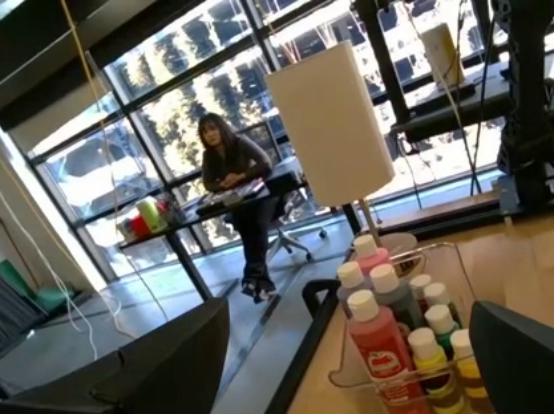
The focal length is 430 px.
### Tell me the end-effector-frame translation to the pink bottle at 373,329. Answer in millimeters.
Right: 55 millimetres; down: 175 millimetres; forward: 282 millimetres.

### How far ahead, along the approach direction, is the white cap at 439,316 from the gripper fingers? Answer in millimeters.
317 millimetres.

### How big is the sideways gap from the hand to the white cap at 439,316, and which way? Answer in millimeters.
Right: 131 millimetres.

